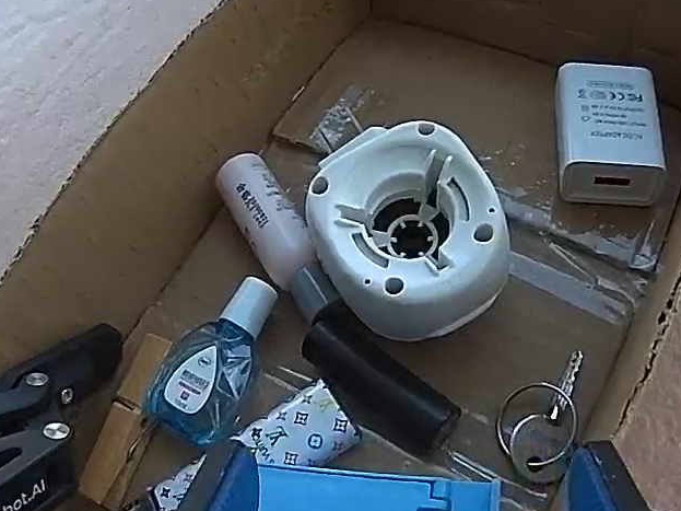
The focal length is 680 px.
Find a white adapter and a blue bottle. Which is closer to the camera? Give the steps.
White adapter: pixel (605, 104), depth ~ 21.7 cm
Blue bottle: pixel (198, 391), depth ~ 19.4 cm
Comparison: 19.4 < 21.7
Closer: blue bottle
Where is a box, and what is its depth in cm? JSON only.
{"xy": [380, 15], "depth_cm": 28.7}
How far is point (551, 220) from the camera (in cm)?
22.8
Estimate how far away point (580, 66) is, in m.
0.23
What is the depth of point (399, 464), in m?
0.20
